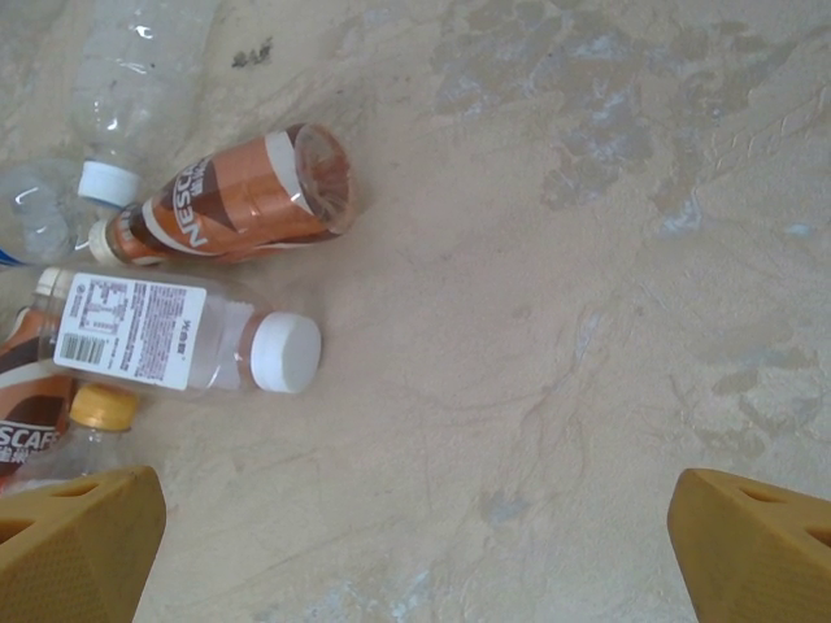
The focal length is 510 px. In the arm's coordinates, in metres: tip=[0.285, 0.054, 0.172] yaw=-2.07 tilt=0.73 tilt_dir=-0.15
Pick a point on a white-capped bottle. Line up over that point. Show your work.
White-capped bottle: at (182, 340)
Spot straight below the gripper: (514, 445)
Gap right in the picture ≈ -0.159 m
Gap up in the picture ≈ 0.051 m
Picture right, in the arm's axes = (cos(yaw), sin(yaw)) = (cos(-2.07), sin(-2.07)) = (-0.479, -0.878)
Picture up, in the arm's axes = (-sin(yaw), cos(yaw)) = (0.878, -0.479)
Move = gap right × picture right + gap up × picture up = -0.159 × (-0.479, -0.878) + 0.051 × (0.878, -0.479) = (0.121, 0.115) m
New position = tip + move = (0.285, 0.054) + (0.121, 0.115) = (0.406, 0.169) m
Distance to move = √(0.121² + 0.115²) = 0.167 m
Lined up before the move (within 0.02 m)? 0.167 ≥ 0.02, so no
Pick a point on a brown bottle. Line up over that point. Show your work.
Brown bottle: at (234, 201)
Spot straight below the gripper: (514, 445)
Gap right in the picture ≈ -0.120 m
Gap up in the picture ≈ 0.113 m
Picture right, in the arm's axes = (cos(yaw), sin(yaw)) = (cos(-2.07), sin(-2.07)) = (-0.479, -0.878)
Picture up, in the arm's axes = (-sin(yaw), cos(yaw)) = (0.878, -0.479)
Move = gap right × picture right + gap up × picture up = -0.120 × (-0.479, -0.878) + 0.113 × (0.878, -0.479) = (0.157, 0.051) m
New position = tip + move = (0.285, 0.054) + (0.157, 0.051) = (0.442, 0.105) m
Distance to move = √(0.157² + 0.051²) = 0.165 m
Lined up before the move (within 0.02 m)? 0.165 ≥ 0.02, so no
